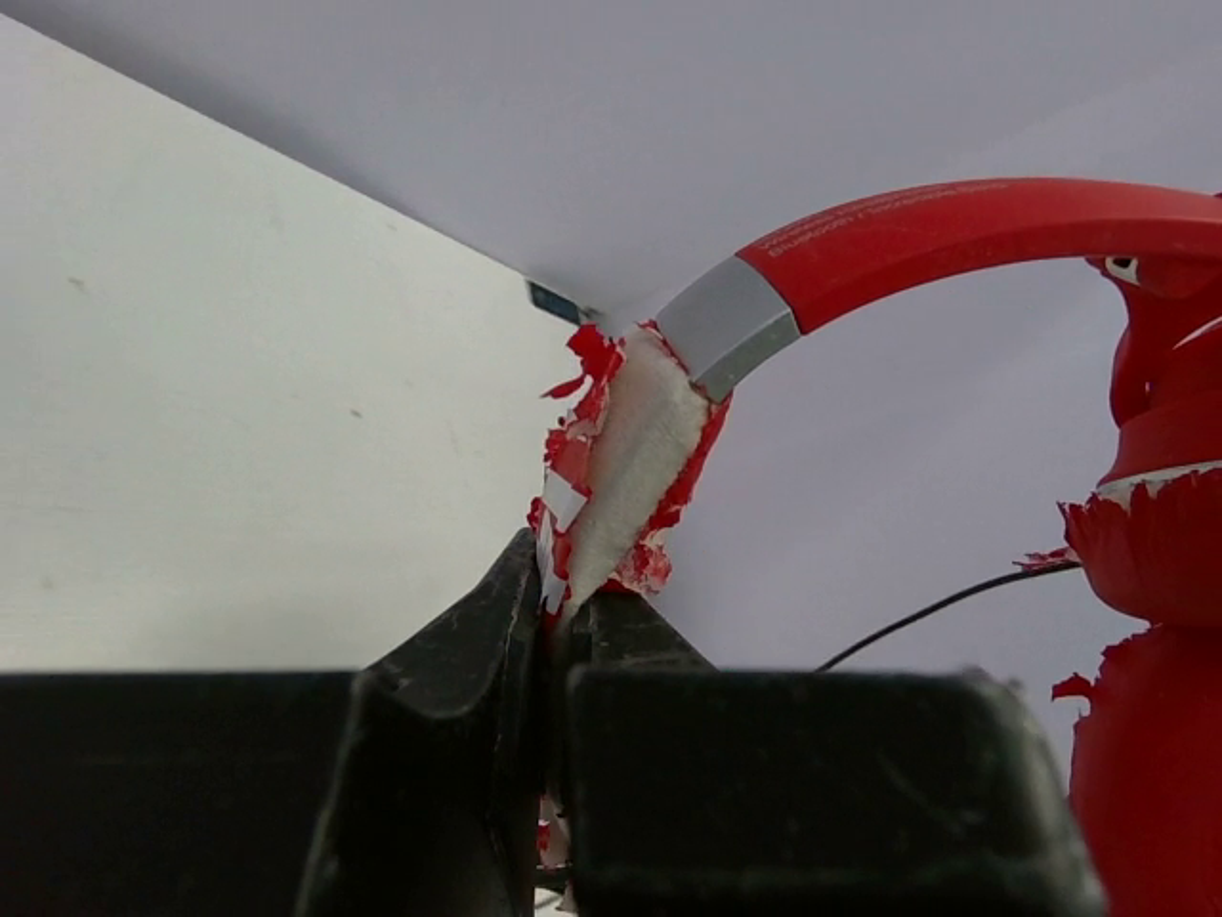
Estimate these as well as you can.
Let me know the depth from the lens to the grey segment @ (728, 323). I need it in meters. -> 0.093 meters
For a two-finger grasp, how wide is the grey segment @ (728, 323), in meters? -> 0.014 meters
